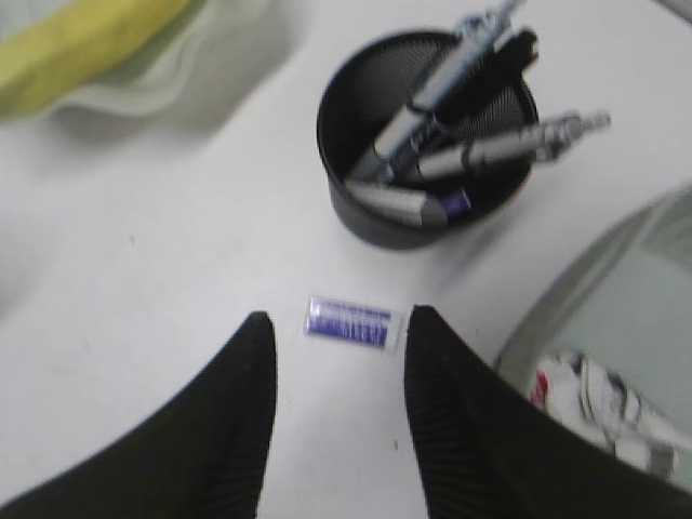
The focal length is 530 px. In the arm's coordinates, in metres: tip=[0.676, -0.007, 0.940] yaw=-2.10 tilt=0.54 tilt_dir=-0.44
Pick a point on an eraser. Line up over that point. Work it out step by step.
Eraser: at (353, 321)
Going straight down, the gripper lands at: (352, 322)
Error right in the picture ≈ 0.000 m
Error up in the picture ≈ 0.000 m
Picture right, in the arm's axes = (cos(yaw), sin(yaw)) = (cos(-2.10), sin(-2.10)) = (-0.505, -0.863)
Picture up, in the arm's axes = (-sin(yaw), cos(yaw)) = (0.863, -0.505)
Move = error right * picture right + error up * picture up = 0.000 * (-0.505, -0.863) + 0.000 * (0.863, -0.505) = (0.000, 0.000) m
New position = tip + move = (0.676, -0.007) + (0.000, 0.000) = (0.676, -0.007) m
Length of the move = sqrt(0.000^2 + 0.000^2) = 0.000 m
Lined up before moving (within 0.02 m)? 0.000 < 0.02, so yes
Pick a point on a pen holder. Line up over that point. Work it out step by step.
Pen holder: at (428, 141)
Going straight down, the gripper lands at: (352, 322)
Error right in the picture ≈ 0.033 m
Error up in the picture ≈ 0.076 m
Picture right, in the arm's axes = (cos(yaw), sin(yaw)) = (cos(-2.10), sin(-2.10)) = (-0.505, -0.863)
Picture up, in the arm's axes = (-sin(yaw), cos(yaw)) = (0.863, -0.505)
Move = error right * picture right + error up * picture up = 0.033 * (-0.505, -0.863) + 0.076 * (0.863, -0.505) = (0.049, -0.067) m
New position = tip + move = (0.676, -0.007) + (0.049, -0.067) = (0.725, -0.074) m
Length of the move = sqrt(0.049^2 + (-0.067)^2) = 0.083 m
Lined up before moving (within 0.02 m)? 0.083 >= 0.02, so no
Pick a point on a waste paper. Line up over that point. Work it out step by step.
Waste paper: at (590, 406)
Going straight down, the gripper lands at: (352, 322)
Error right in the picture ≈ 0.110 m
Error up in the picture ≈ -0.037 m
Picture right, in the arm's axes = (cos(yaw), sin(yaw)) = (cos(-2.10), sin(-2.10)) = (-0.505, -0.863)
Picture up, in the arm's axes = (-sin(yaw), cos(yaw)) = (0.863, -0.505)
Move = error right * picture right + error up * picture up = 0.110 * (-0.505, -0.863) + (-0.037) * (0.863, -0.505) = (-0.087, -0.076) m
New position = tip + move = (0.676, -0.007) + (-0.087, -0.076) = (0.589, -0.083) m
Length of the move = sqrt((-0.087)^2 + (-0.076)^2) = 0.116 m
Lined up before moving (within 0.02 m)? 0.116 >= 0.02, so no
